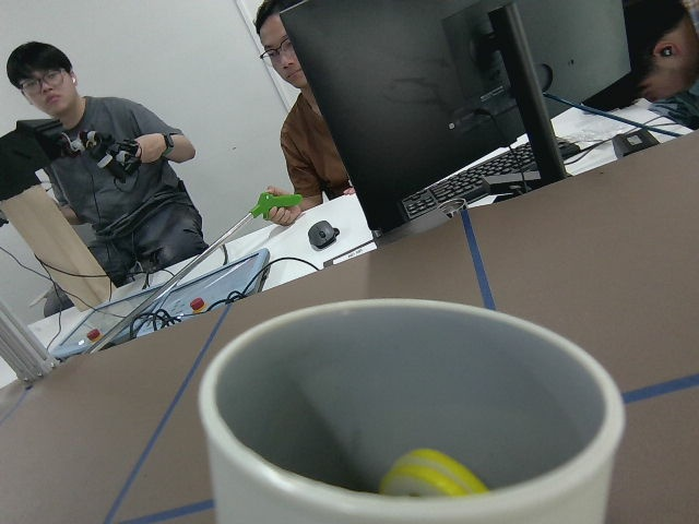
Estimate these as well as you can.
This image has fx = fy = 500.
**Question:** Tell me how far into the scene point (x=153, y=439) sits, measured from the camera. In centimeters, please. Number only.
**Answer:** 57.4

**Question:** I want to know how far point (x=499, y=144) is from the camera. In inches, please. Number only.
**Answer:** 32.2

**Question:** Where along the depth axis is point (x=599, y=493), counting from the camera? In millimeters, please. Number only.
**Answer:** 92

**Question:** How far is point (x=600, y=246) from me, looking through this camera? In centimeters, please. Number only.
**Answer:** 52.0

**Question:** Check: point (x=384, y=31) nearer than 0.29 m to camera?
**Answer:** Nope

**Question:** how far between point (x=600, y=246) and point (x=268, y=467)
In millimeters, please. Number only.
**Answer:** 515

